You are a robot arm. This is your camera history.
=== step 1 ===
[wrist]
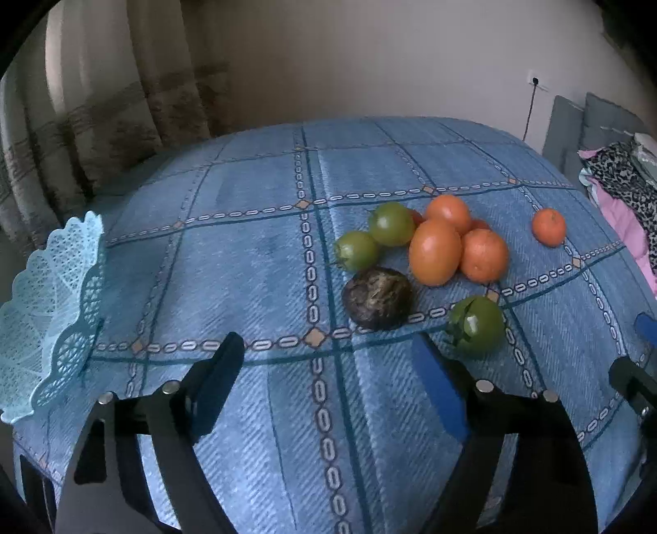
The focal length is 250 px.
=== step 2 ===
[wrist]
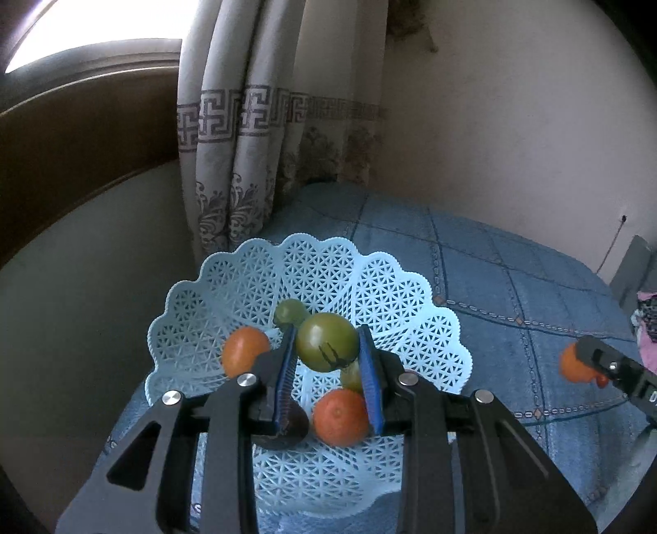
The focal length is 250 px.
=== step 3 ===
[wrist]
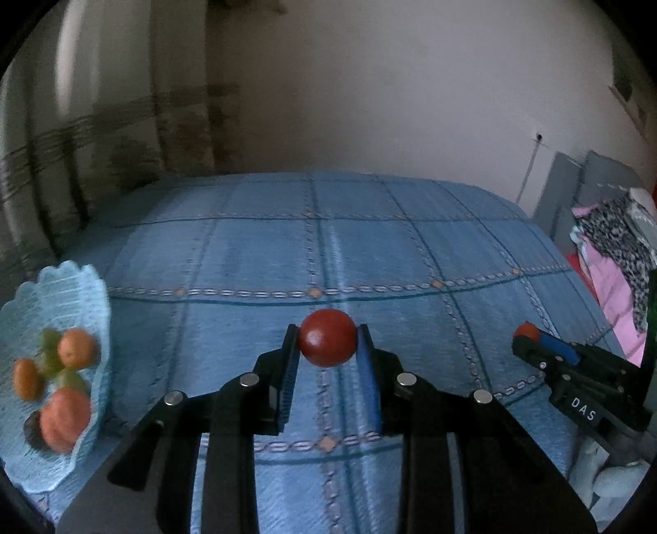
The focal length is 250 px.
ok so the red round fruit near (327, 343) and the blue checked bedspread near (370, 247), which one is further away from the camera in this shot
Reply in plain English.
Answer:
My answer is the blue checked bedspread.
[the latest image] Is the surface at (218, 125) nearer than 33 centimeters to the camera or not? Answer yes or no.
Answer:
no
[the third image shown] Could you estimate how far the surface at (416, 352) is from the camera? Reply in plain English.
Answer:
The camera is 18.9 centimeters from the surface at (416, 352).
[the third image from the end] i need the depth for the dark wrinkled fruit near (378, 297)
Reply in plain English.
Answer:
Maybe 13.5 centimeters.
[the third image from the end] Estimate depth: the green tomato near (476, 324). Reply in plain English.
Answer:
It's roughly 11.3 centimeters from the lens.
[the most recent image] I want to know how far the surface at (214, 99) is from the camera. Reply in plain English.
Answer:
Somewhere near 74.1 centimeters.
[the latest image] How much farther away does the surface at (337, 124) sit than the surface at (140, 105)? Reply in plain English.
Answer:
The surface at (337, 124) is farther by 60.9 centimeters.
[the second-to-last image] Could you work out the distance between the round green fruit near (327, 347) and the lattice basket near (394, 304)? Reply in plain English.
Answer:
Around 12.7 centimeters, point to point.
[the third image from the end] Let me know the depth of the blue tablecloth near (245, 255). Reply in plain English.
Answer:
Depth: 18.8 centimeters.
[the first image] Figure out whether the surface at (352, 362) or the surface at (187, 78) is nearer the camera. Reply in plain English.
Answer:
The surface at (352, 362) is nearer the lens.
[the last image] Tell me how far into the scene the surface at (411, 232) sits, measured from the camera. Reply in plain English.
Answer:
Depth: 30.8 centimeters.
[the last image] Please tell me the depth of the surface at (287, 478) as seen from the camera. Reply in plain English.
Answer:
11.5 centimeters or so.
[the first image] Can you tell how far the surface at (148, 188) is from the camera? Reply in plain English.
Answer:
The surface at (148, 188) sits about 28.2 centimeters away.
